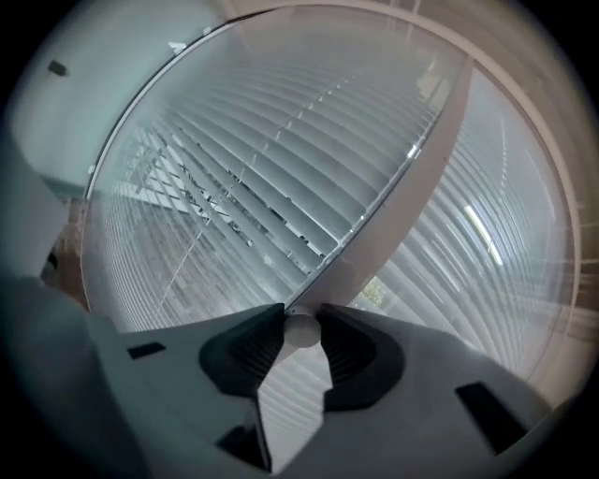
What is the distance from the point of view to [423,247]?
129 mm

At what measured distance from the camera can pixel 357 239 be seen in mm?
109

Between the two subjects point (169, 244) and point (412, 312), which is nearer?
point (412, 312)

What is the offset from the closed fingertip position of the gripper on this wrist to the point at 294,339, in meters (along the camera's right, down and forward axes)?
(0.002, 0.028, -0.008)

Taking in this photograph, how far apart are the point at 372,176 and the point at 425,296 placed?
152 millimetres

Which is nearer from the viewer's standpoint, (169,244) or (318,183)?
(318,183)

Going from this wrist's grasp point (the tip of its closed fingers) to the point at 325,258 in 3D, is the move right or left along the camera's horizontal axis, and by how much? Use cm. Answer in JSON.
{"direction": "right", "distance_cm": 3.2}

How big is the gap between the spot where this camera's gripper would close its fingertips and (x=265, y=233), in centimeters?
8.4

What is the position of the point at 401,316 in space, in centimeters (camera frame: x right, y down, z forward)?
(11.5, 9.1, 12.8)

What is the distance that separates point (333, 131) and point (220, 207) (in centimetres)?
17.6

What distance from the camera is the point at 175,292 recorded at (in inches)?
6.73

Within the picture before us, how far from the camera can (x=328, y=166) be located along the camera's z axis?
150 mm

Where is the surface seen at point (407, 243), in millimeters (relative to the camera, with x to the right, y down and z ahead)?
(116, 7, 132)

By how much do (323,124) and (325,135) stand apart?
0.061 ft

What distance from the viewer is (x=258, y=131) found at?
16.7cm

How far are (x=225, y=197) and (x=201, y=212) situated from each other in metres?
0.044

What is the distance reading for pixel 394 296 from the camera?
13.1 centimetres

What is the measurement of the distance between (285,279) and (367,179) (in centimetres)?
14.1

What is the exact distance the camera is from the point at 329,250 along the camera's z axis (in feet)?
0.464

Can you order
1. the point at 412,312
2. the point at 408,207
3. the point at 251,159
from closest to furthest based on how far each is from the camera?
the point at 408,207 → the point at 412,312 → the point at 251,159

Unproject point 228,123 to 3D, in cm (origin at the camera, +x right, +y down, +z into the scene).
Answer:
(-11.6, -18.5, 17.8)

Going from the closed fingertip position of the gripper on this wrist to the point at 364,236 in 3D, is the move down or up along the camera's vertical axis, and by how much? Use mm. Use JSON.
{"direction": "up", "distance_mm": 54}

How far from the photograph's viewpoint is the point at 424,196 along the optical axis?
0.340 feet

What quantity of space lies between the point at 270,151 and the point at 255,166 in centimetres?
2.7

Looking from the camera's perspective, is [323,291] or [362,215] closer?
[323,291]

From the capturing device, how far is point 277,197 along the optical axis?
15.6 cm

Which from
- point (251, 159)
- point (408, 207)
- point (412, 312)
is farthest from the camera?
point (251, 159)
